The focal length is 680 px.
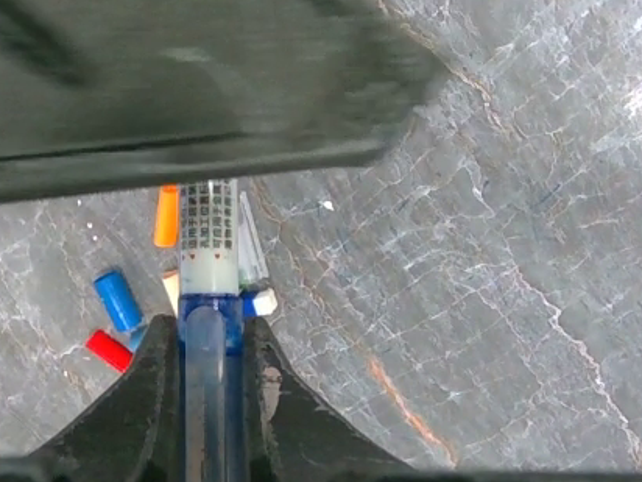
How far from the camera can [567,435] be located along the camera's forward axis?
12.68 inches

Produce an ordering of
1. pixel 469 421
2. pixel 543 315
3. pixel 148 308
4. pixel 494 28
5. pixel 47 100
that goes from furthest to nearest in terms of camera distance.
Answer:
pixel 148 308 > pixel 469 421 > pixel 543 315 > pixel 494 28 > pixel 47 100

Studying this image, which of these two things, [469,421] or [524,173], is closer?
[524,173]

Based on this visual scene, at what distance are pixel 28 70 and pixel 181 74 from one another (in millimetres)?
15

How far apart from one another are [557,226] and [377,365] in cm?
10.5

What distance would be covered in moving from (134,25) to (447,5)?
0.757 feet

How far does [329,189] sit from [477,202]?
6.4cm

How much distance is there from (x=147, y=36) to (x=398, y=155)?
0.785 feet

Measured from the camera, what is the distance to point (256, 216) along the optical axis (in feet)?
1.06

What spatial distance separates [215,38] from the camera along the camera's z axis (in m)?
0.07

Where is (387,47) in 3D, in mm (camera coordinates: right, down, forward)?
(7, -20, 71)

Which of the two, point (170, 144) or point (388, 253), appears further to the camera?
point (388, 253)

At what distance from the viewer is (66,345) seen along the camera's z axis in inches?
15.08

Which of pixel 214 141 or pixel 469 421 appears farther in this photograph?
pixel 469 421

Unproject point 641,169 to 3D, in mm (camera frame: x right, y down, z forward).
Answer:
(121, -27, 276)

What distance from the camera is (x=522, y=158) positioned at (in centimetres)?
28.6

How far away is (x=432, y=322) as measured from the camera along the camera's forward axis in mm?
320

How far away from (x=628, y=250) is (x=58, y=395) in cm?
31.8

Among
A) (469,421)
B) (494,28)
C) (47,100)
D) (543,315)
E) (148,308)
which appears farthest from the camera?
(148,308)

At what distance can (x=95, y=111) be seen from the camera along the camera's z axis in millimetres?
64

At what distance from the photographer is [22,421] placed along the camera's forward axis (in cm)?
41.5

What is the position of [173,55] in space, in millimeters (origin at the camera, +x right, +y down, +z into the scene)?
(-15, -18, 65)

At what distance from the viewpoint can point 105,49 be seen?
2.47 inches
